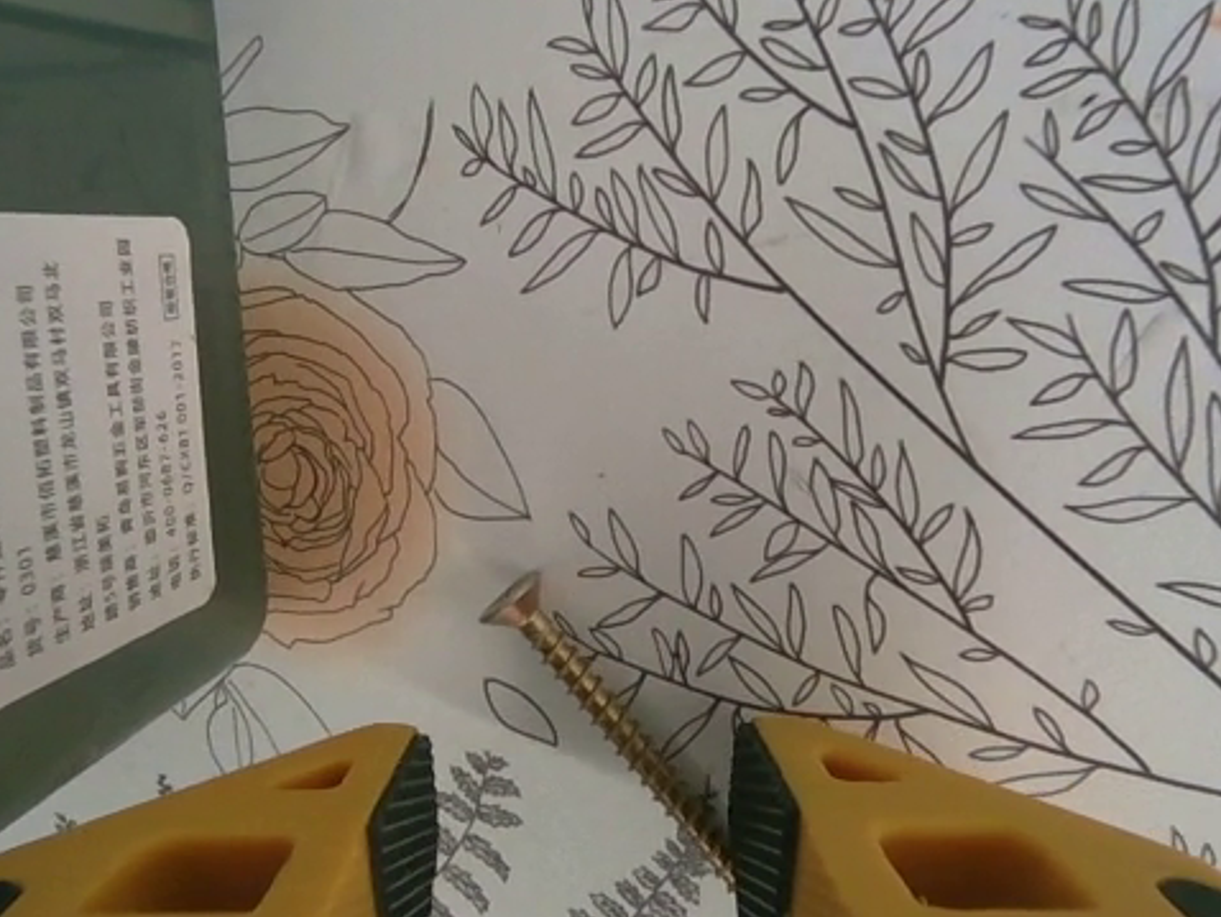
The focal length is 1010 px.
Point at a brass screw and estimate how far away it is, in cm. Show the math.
Pixel: (517, 609)
Opposite edges: (506, 593), (714, 818)
Size in the image = sqrt((714 - 506)**2 + (818 - 593)**2) = 306 px
Real size ~ 3.0 cm
Depth = focal length * real size / size in the image = 1010 * 3.0 / 306 = 9.9 cm
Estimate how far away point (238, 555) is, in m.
0.101
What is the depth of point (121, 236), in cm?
8.2
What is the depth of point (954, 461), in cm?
8.3
